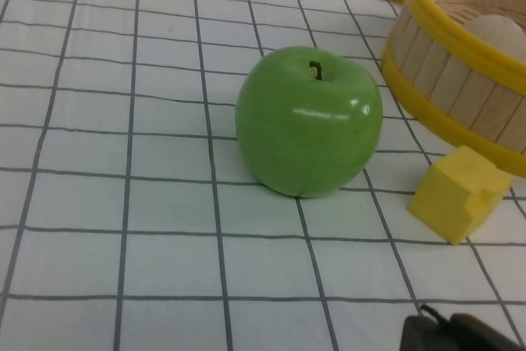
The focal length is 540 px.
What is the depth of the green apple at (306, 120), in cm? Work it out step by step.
Physical size ~ 7.8 cm
Opposite edges: (287, 194), (326, 51)
Size in the image = sqrt((326 - 287)**2 + (194 - 51)**2) = 148 px
Depth = focal length * physical size / size in the image = 540 * 7.8 / 148 = 28.5 cm
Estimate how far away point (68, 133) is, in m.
0.309
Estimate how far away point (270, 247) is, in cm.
27.5
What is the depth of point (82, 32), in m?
0.387
